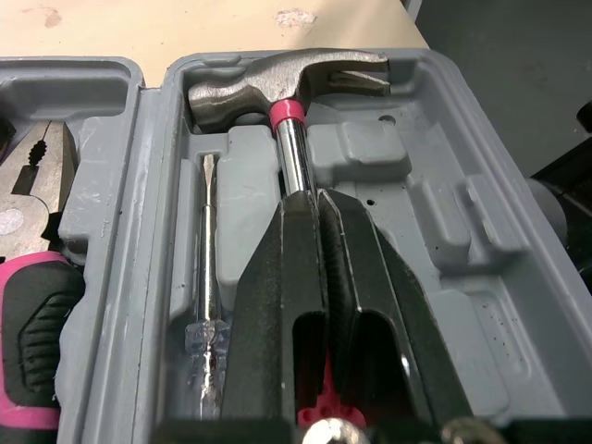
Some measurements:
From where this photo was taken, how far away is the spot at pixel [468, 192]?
12.1 centimetres
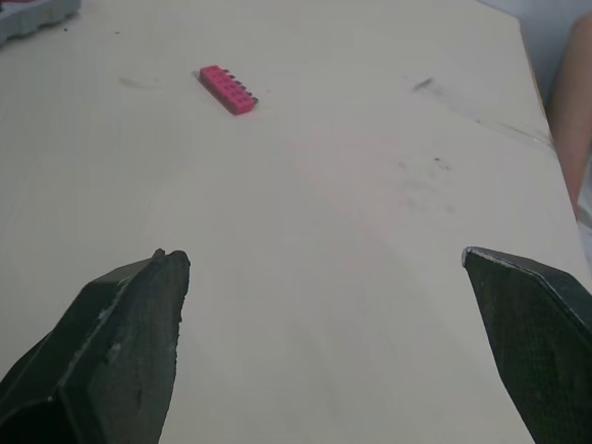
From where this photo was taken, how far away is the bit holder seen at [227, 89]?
30.3 centimetres
